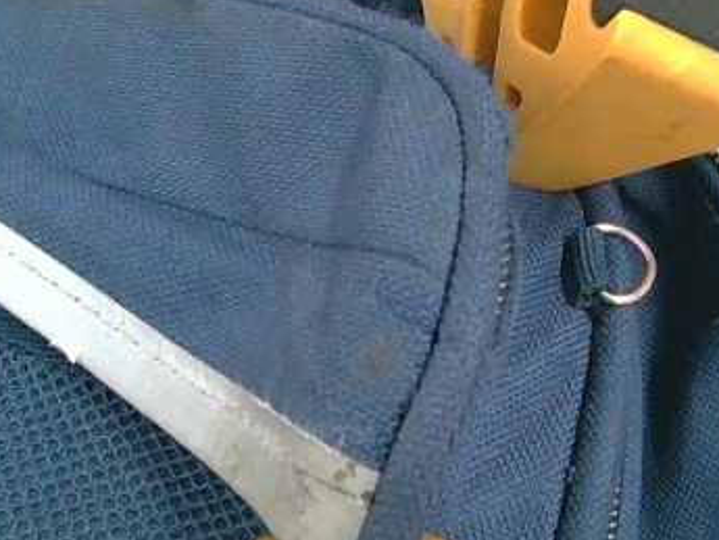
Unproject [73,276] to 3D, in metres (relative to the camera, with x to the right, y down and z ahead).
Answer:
(-0.038, 0.001, 0.106)

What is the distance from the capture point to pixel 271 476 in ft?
0.275

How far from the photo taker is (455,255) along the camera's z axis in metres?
0.085

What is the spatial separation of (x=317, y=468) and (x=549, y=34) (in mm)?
55

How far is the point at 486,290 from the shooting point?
8.3 cm

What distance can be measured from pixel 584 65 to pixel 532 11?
0.010 m

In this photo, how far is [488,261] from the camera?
0.278 ft

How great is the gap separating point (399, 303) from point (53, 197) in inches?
2.30

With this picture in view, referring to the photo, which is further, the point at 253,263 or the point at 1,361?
the point at 1,361

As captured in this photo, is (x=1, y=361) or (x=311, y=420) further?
(x=1, y=361)

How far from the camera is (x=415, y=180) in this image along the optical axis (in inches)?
3.59

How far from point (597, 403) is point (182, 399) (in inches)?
3.04

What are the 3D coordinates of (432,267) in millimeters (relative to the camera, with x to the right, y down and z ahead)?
(8, 0, 85)

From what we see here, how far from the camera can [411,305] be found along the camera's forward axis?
0.276ft

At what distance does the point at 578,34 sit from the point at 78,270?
6.8 centimetres

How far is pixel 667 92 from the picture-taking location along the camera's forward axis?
9.2 cm

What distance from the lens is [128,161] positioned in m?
0.114

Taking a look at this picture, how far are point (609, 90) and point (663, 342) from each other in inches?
3.18

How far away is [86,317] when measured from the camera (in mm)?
103

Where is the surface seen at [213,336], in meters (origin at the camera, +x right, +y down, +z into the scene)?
(-0.017, 0.008, 0.096)
